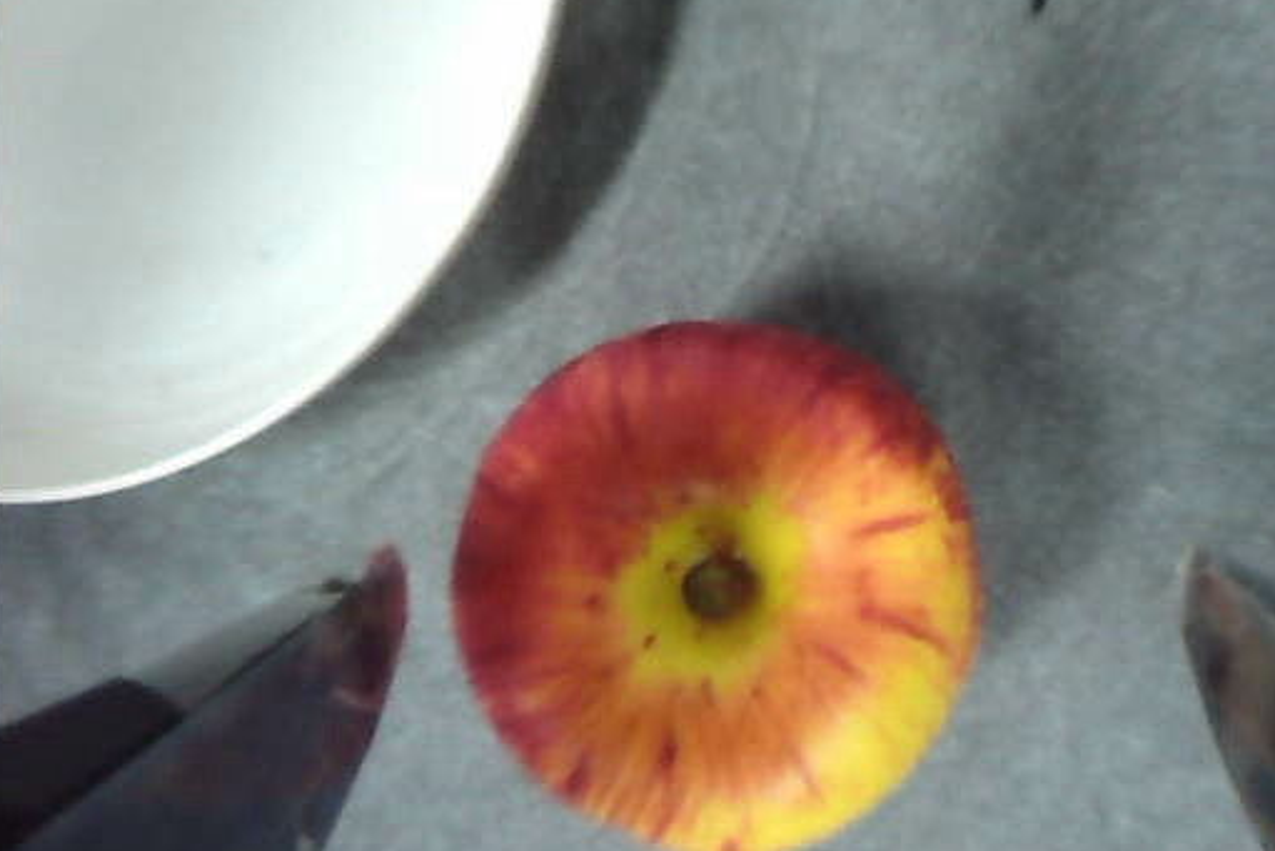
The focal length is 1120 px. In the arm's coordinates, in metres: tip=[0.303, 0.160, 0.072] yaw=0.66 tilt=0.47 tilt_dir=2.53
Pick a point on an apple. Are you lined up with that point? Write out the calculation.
Apple: at (717, 582)
Spot straight below the gripper: (800, 577)
Error right in the image ~ -0.010 m
Error up in the image ~ -0.001 m
Image right, in the arm's axes = (cos(yaw), sin(yaw)) = (cos(0.66), sin(0.66)) = (0.790, 0.613)
Image up, in the arm's axes = (-sin(yaw), cos(yaw)) = (-0.613, 0.790)
Move = error right * image right + error up * image up = -0.010 * (0.790, 0.613) + (-0.001) * (-0.613, 0.790) = (-0.007, -0.007) m
Goal = tip + move = (0.303, 0.160) + (-0.007, -0.007) = (0.296, 0.153) m
Length of the move = sqrt((-0.007)**2 + (-0.007)**2) = 0.010 m
Lined up (within 0.02 m)? 0.010 < 0.02, so yes
